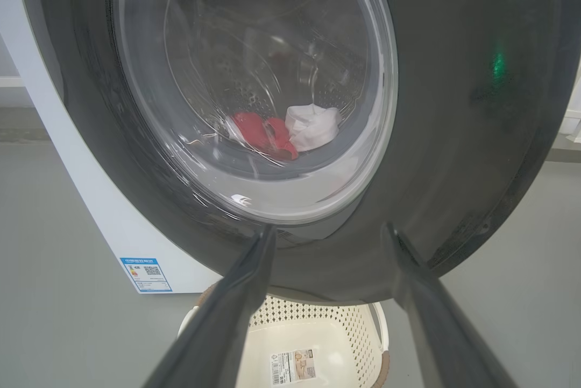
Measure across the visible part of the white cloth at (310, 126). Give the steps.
True size ≈ 8.4 cm
Edges: (288, 129), (337, 124)
Size in pixels = √((337 − 288)² + (129 − 124)²) = 49 px
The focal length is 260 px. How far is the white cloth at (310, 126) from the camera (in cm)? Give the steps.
Distance = focal length × true size / size in pixels = 260 × 8.4 / 49 = 44.6 cm
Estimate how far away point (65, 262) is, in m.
0.612
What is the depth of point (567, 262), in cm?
69.7
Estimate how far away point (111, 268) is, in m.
0.610
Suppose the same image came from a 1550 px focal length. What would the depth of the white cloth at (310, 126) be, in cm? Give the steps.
Distance = focal length × true size / size in pixels = 1550 × 8.4 / 49 = 265.7 cm
